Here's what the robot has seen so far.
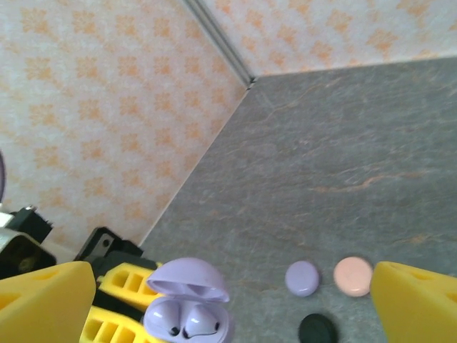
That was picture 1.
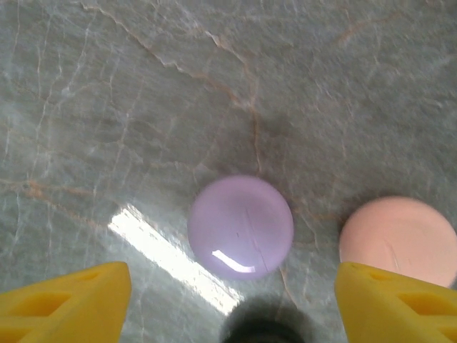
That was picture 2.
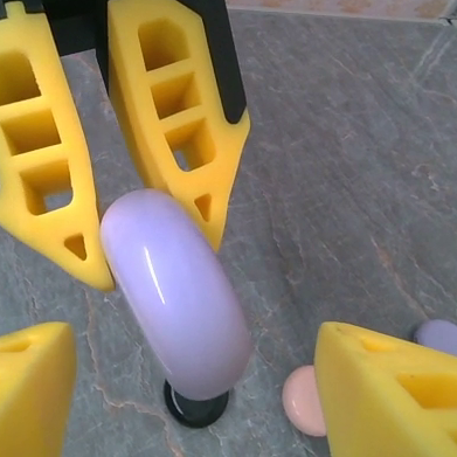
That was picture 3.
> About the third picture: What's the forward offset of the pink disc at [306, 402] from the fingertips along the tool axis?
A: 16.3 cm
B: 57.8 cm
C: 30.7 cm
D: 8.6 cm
A: 16.3 cm
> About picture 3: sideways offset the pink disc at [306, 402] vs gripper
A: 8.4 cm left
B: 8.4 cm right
B: 8.4 cm right
